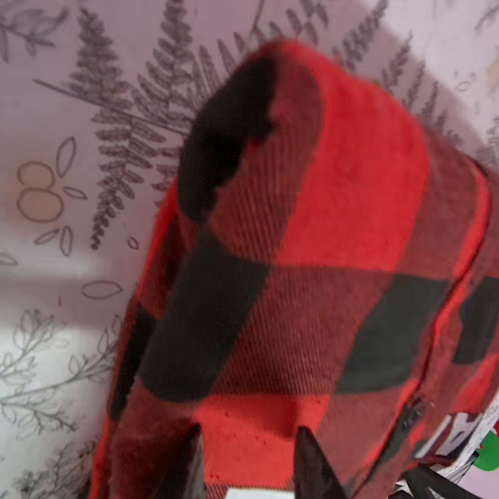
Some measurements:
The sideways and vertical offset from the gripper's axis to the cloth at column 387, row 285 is 3.7 centimetres to the right and 3.9 centimetres up.
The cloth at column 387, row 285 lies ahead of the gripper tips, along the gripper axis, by 1.5 centimetres.
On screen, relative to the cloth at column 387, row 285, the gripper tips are lower.
